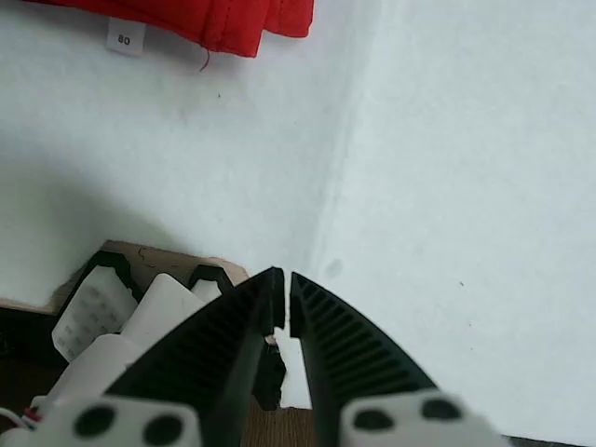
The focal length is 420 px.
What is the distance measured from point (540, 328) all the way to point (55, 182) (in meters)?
0.26

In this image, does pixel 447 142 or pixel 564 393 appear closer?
pixel 447 142

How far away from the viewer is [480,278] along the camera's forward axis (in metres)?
0.22

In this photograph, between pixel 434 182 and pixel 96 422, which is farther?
pixel 434 182

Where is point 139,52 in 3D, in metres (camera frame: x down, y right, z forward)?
(-0.071, -0.070, 0.176)

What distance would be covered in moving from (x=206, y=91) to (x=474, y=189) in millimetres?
129

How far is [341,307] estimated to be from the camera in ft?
0.38

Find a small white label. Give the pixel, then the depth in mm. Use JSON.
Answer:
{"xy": [122, 39], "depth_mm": 174}

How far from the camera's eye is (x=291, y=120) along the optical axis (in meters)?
0.18

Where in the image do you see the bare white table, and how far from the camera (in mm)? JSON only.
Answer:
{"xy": [466, 186], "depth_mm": 195}

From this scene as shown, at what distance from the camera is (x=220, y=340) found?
100mm

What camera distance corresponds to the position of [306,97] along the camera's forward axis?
180 mm

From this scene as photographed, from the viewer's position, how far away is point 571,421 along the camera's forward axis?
0.858ft

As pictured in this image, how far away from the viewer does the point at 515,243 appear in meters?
0.21

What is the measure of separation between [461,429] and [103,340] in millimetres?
170

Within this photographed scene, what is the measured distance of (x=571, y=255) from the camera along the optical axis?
0.684 feet

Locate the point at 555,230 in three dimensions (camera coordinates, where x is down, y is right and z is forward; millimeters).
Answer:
(3, 119, 203)

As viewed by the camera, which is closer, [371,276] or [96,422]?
[96,422]

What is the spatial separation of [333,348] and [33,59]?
0.18 metres
